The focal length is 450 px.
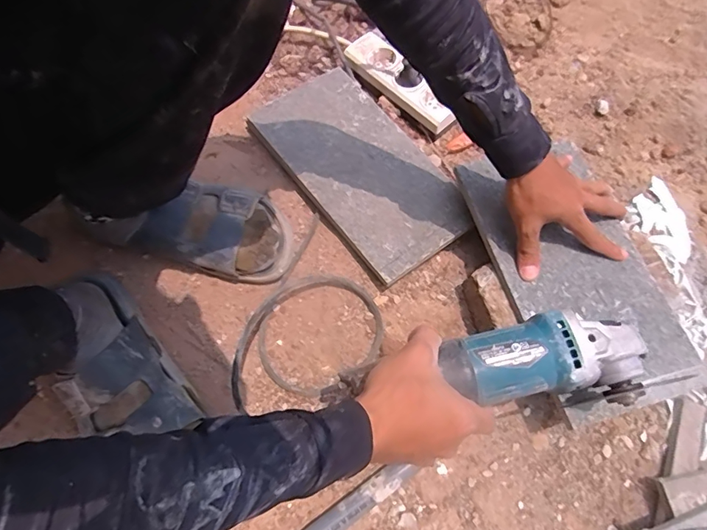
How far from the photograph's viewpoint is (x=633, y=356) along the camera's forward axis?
0.360m

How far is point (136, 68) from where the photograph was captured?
26.2 cm

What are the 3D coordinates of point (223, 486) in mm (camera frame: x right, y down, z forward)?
(-69, 118, 241)

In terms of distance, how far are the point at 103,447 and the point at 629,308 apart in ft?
1.545

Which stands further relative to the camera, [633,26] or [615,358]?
[633,26]

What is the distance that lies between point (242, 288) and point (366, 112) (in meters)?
0.287

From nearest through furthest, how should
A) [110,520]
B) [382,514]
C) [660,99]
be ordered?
1. [110,520]
2. [382,514]
3. [660,99]

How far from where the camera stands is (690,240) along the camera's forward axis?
0.534m

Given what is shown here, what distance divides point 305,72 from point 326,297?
378 mm

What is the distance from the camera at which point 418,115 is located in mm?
617

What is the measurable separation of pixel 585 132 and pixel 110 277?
0.631m

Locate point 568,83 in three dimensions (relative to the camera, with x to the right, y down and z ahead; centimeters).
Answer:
(30.5, -25.8, 64.1)

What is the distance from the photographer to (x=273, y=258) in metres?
0.516

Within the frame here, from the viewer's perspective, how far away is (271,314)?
1.677ft

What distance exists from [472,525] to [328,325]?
247 millimetres

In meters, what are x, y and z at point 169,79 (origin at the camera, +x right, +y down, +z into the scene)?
(-0.110, -0.111, 0.272)

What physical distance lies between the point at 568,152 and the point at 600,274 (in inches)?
6.26

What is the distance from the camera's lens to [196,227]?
0.491 metres

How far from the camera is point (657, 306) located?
1.509ft

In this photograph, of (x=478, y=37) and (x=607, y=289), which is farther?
(x=607, y=289)

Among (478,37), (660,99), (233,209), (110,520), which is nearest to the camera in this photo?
(110,520)

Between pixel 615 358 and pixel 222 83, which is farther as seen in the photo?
pixel 615 358

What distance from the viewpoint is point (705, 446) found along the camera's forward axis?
0.465m
